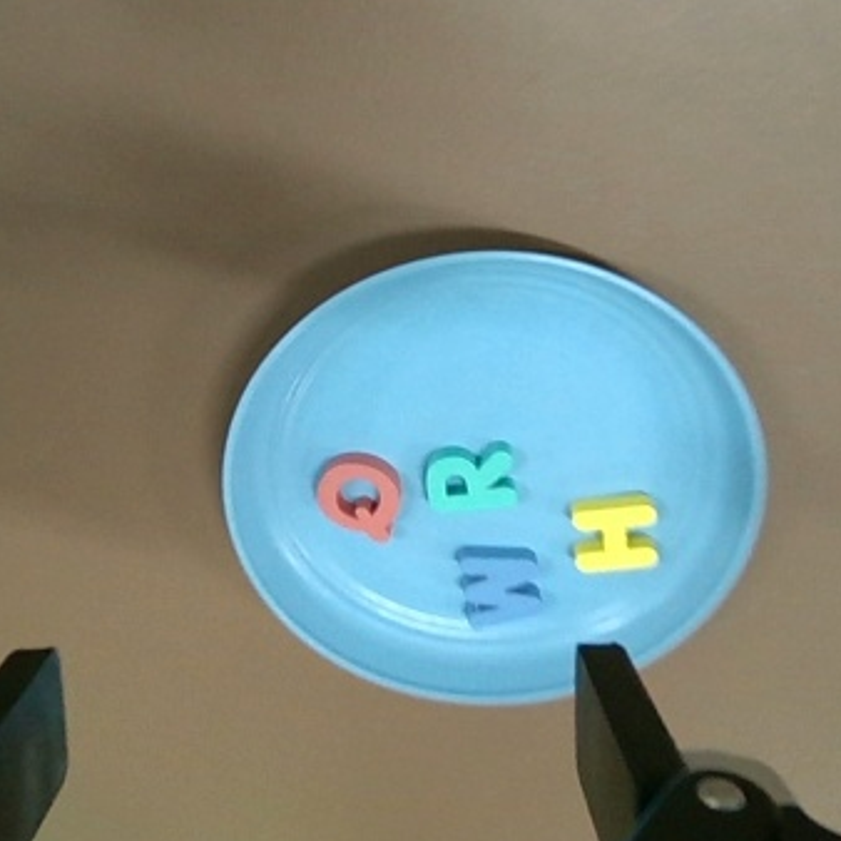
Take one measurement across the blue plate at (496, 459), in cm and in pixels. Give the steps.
True span ≈ 19.4 cm
Edges: (225, 477), (765, 477)
Span in pixels = 765 - 225 = 540 px
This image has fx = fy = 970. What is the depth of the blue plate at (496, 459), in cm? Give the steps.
Depth = focal length × true span / span in pixels = 970 × 19.4 / 540 = 34.8 cm
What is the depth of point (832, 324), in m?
0.344
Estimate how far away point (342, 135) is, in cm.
32.5
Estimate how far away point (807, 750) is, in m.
0.427
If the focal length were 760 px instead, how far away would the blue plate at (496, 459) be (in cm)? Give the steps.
Depth = focal length × true span / span in pixels = 760 × 19.4 / 540 = 27.3 cm
